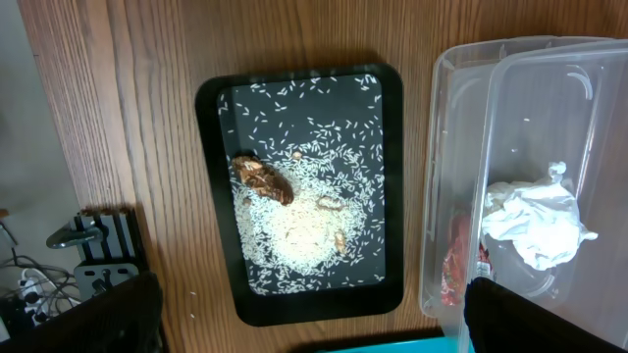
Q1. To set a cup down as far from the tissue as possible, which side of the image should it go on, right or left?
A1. left

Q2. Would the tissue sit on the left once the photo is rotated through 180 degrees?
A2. yes

